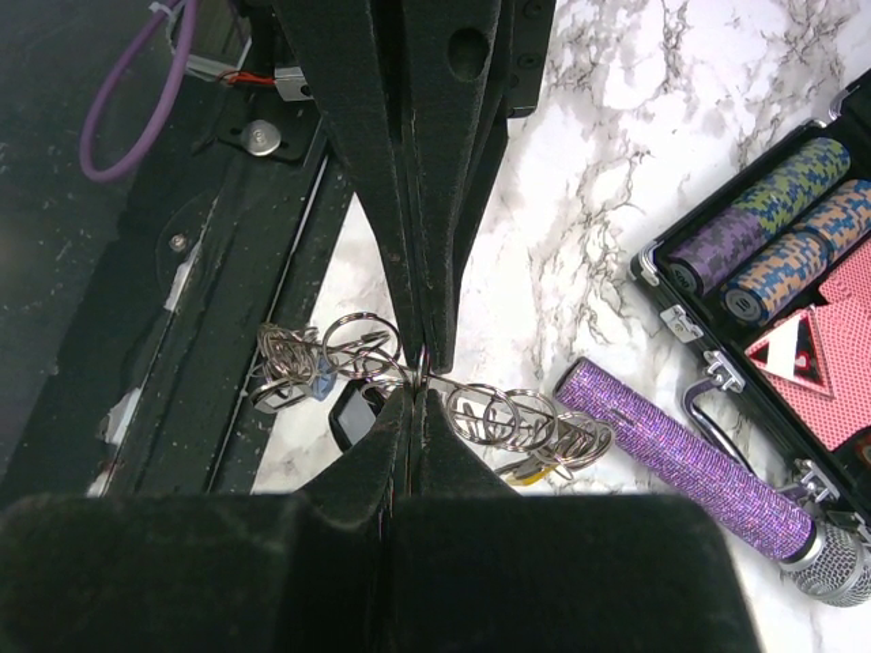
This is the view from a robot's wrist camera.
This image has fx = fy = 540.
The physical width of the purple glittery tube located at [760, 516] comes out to 0.037m.
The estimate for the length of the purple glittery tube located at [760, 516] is 0.186m.
